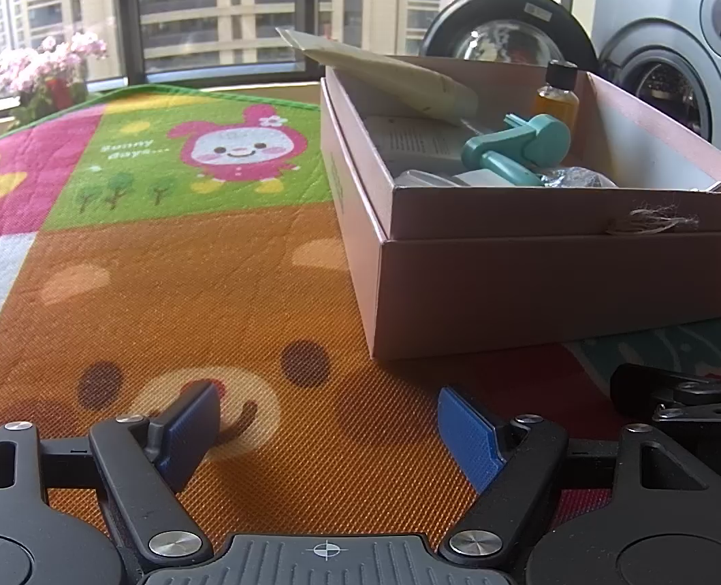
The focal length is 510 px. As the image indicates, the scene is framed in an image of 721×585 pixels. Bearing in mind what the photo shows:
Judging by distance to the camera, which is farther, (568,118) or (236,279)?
(568,118)

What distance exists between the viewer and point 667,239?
17.1cm

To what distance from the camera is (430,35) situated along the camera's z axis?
1.25m

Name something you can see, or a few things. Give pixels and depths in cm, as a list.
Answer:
- cream tube [392, 73]: 28.7 cm
- black cap [562, 72]: 28.0 cm
- pink cardboard box [562, 294]: 17.8 cm
- mat [161, 287]: 21.3 cm
- flower pot [53, 87]: 134.1 cm

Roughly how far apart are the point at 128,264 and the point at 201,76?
1800 millimetres

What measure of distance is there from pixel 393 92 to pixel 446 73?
0.04 meters

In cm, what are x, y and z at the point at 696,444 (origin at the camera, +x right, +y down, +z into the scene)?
(8.6, 3.9, 10.5)

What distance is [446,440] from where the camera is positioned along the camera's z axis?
0.14m

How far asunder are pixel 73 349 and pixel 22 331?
0.03 m

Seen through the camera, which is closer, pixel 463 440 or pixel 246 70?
pixel 463 440

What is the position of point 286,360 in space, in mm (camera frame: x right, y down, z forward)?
(-27, 25, 184)

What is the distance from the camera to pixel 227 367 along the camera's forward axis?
7.04 inches

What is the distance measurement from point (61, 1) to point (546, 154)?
2.02m

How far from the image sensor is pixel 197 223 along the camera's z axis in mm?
257

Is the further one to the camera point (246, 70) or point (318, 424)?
point (246, 70)

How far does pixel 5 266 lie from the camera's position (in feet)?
0.71

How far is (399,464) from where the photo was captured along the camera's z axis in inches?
5.94

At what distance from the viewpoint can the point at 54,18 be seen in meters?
1.50
